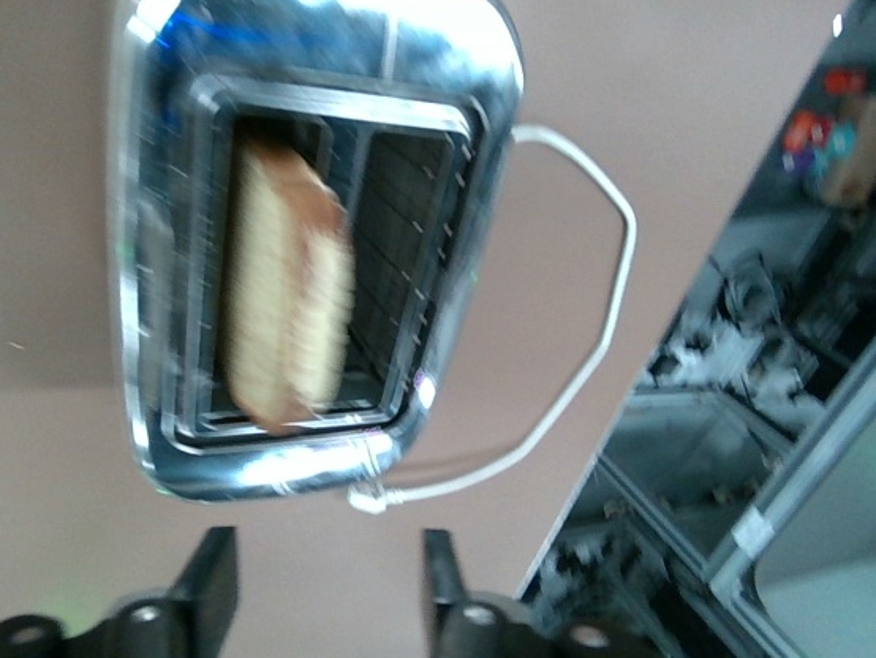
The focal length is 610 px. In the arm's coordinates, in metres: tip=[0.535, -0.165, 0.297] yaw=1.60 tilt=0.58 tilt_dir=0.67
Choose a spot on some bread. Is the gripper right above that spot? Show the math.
Bread: pixel (291, 261)
Going straight down, the gripper lands at: (256, 376)
Error right in the image ≈ 0.014 m
Error up in the image ≈ 0.055 m
Image right, in the arm's axes = (cos(yaw), sin(yaw)) = (cos(1.60), sin(1.60)) = (-0.029, 1.000)
Image up, in the arm's axes = (-sin(yaw), cos(yaw)) = (-1.000, -0.029)
Move = error right × image right + error up × image up = 0.014 × (-0.029, 1.000) + 0.055 × (-1.000, -0.029) = (-0.055, 0.012) m
Goal = tip + move = (0.535, -0.165) + (-0.055, 0.012) = (0.480, -0.153) m
Length of the move = √((-0.055)² + 0.012²) = 0.056 m
Lined up (within 0.02 m)? 0.056 ≥ 0.02, so no
